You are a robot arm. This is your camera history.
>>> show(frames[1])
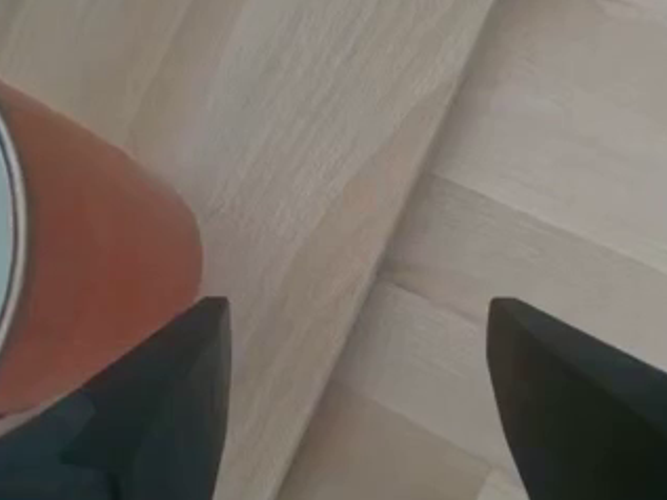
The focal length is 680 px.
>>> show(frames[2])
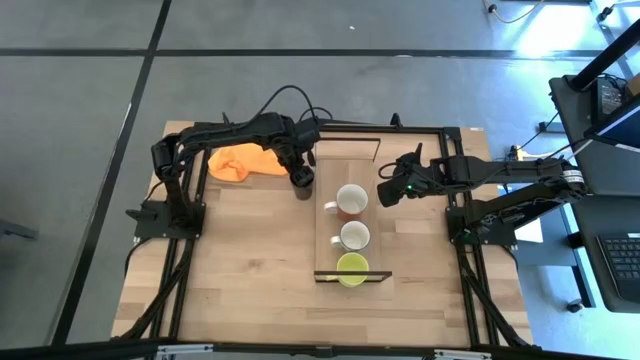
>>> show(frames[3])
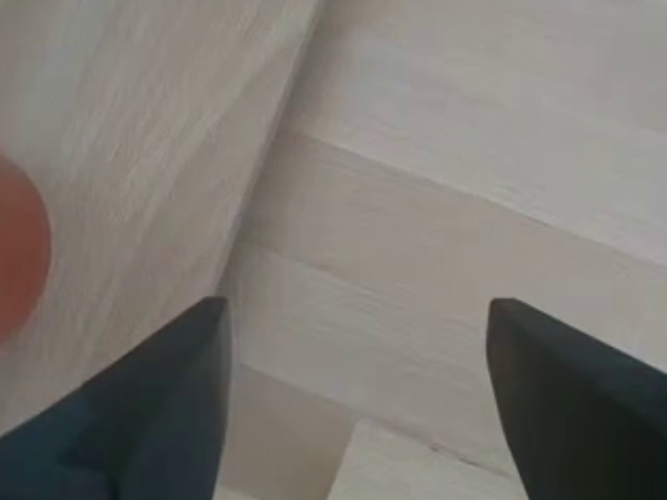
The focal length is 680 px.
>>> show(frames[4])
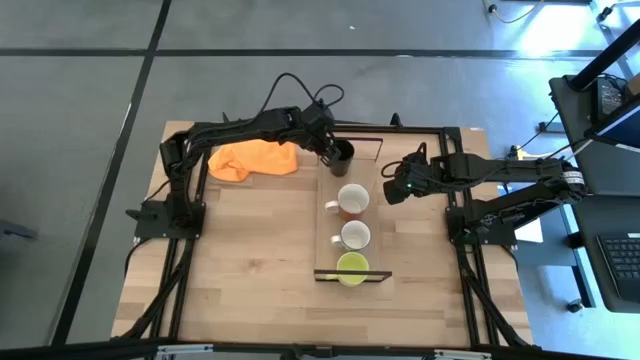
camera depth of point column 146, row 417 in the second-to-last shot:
6.5 centimetres
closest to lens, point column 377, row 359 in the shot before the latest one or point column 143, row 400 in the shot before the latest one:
Point column 143, row 400 in the shot before the latest one
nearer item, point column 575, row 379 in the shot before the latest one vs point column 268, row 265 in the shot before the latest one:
Point column 575, row 379 in the shot before the latest one
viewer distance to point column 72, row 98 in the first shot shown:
27.2 centimetres
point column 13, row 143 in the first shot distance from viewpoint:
14.0 centimetres
